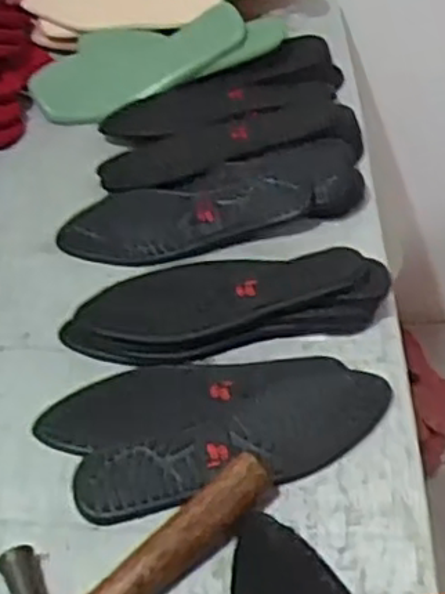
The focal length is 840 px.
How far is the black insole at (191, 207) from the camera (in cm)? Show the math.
Edge pixels: (57, 247), (360, 171)
Physical span: about 29.4 cm
Apparent span = sqrt((360 - 57)^2 + (247 - 171)^2) = 312 px
Distance from the camera = focal length * physical span / apparent span = 840 * 29.4 / 312 = 79.2 cm
